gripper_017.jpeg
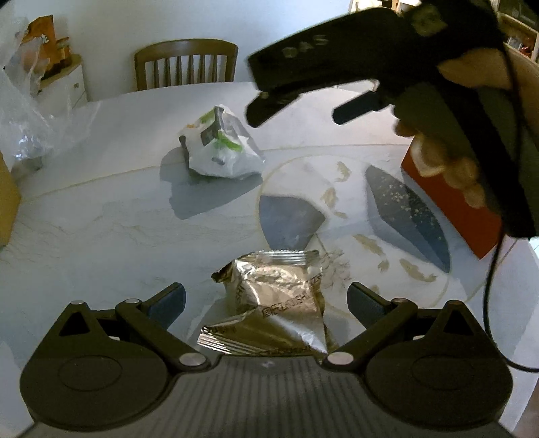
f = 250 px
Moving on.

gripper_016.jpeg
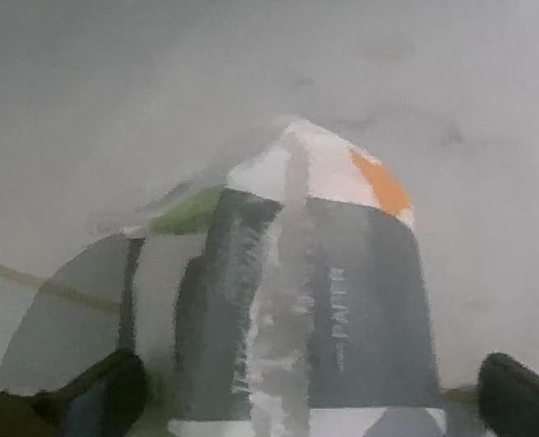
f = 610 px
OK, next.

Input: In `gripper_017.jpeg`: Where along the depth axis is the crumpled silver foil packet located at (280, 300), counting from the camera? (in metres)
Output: About 0.149 m
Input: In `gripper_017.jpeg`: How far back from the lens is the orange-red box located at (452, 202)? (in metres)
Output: About 0.292 m
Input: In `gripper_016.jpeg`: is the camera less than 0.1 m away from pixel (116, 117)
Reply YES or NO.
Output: NO
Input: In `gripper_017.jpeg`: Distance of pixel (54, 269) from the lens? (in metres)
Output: About 0.174 m
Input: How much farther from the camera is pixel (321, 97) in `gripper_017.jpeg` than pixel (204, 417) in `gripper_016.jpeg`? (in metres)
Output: 0.428 m
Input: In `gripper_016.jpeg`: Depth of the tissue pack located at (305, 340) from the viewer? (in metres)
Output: About 0.107 m
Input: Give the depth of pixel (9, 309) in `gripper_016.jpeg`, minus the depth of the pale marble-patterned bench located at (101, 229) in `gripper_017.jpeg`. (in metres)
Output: -0.031 m
